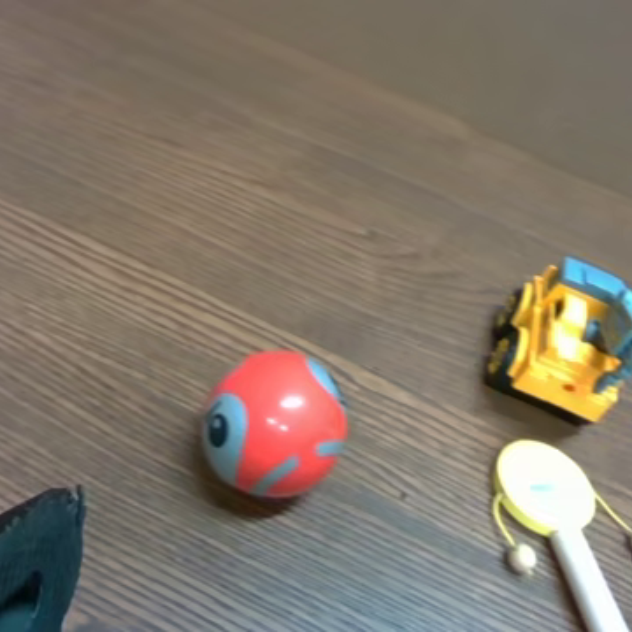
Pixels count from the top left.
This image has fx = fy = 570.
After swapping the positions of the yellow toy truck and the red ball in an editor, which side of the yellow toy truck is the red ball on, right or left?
right

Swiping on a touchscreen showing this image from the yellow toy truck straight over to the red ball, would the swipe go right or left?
left

